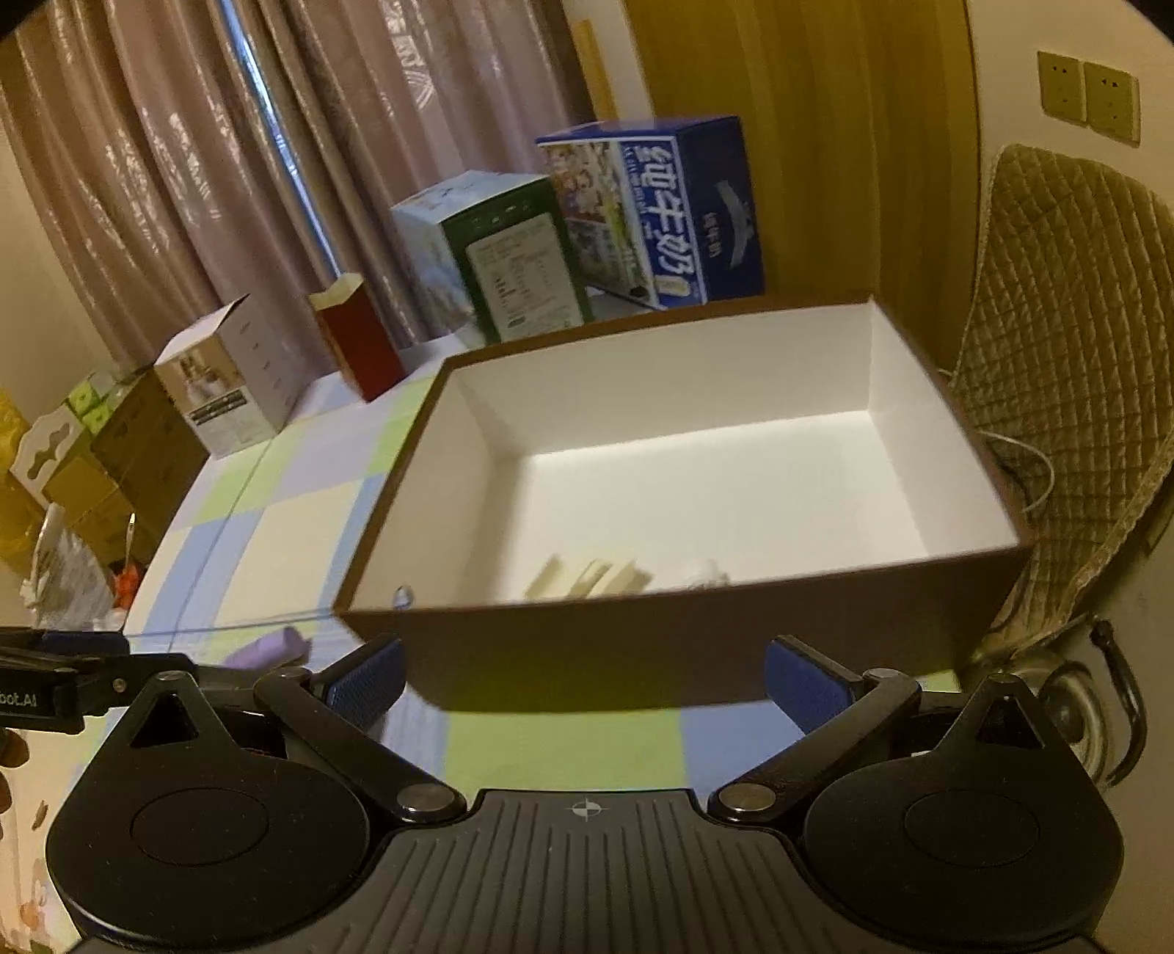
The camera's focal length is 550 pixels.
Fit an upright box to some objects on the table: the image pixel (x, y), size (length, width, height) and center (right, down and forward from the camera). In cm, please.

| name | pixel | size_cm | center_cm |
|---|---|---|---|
| open brown cardboard box | [807, 473] | [35.4, 25.6, 12.2] | [5.7, 0.7, 34.6] |

